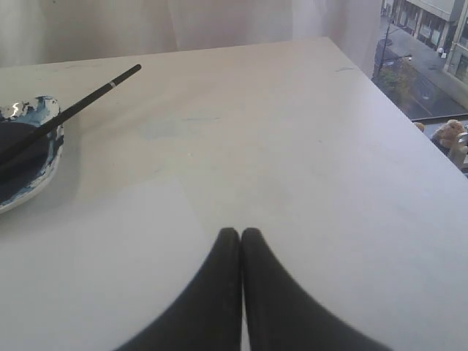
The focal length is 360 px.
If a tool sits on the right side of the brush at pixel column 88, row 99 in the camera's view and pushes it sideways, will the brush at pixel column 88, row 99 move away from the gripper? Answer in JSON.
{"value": "yes"}
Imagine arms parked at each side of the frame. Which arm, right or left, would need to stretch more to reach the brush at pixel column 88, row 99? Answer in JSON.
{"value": "right"}
